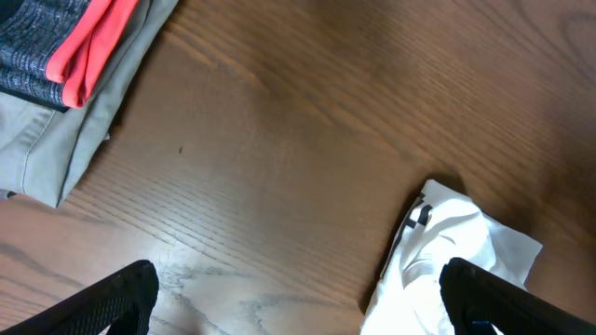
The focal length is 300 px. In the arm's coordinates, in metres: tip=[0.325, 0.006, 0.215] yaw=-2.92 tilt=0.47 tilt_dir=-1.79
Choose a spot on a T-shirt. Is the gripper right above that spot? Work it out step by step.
T-shirt: at (462, 247)
Spot straight below the gripper: (252, 192)
Offset right in the picture ~ 0.202 m
Offset up in the picture ~ -0.051 m
Picture right, in the arm's axes = (cos(yaw), sin(yaw)) = (cos(-2.92), sin(-2.92)) = (-0.976, -0.220)
Picture up, in the arm's axes = (-sin(yaw), cos(yaw)) = (0.220, -0.976)
Move = offset right * picture right + offset up * picture up = 0.202 * (-0.976, -0.220) + (-0.051) * (0.220, -0.976) = (-0.208, 0.005) m
Goal = tip + move = (0.325, 0.006) + (-0.208, 0.005) = (0.117, 0.011) m
Length of the move = sqrt((-0.208)**2 + 0.005**2) = 0.208 m
Lined up (within 0.02 m)? 0.208 >= 0.02, so no
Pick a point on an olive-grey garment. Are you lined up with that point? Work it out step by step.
Olive-grey garment: at (80, 130)
Spot straight below the gripper: (252, 192)
Offset right in the picture ~ -0.147 m
Offset up in the picture ~ 0.059 m
Picture right, in the arm's axes = (cos(yaw), sin(yaw)) = (cos(-2.92), sin(-2.92)) = (-0.976, -0.220)
Picture up, in the arm's axes = (-sin(yaw), cos(yaw)) = (0.220, -0.976)
Move = offset right * picture right + offset up * picture up = -0.147 * (-0.976, -0.220) + 0.059 * (0.220, -0.976) = (0.156, -0.025) m
Goal = tip + move = (0.325, 0.006) + (0.156, -0.025) = (0.481, -0.019) m
Length of the move = sqrt(0.156**2 + (-0.025)**2) = 0.158 m
Lined up (within 0.02 m)? 0.158 >= 0.02, so no
